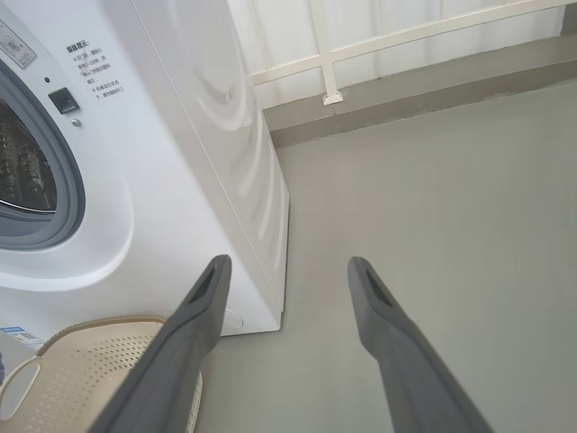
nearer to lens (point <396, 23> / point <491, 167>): Point <491, 167>
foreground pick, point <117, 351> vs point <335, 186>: Point <117, 351>
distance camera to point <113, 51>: 0.236 metres
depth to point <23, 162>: 0.519 metres
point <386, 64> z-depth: 1.070 metres
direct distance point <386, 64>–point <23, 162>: 1.100 metres
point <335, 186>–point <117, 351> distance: 0.616 metres
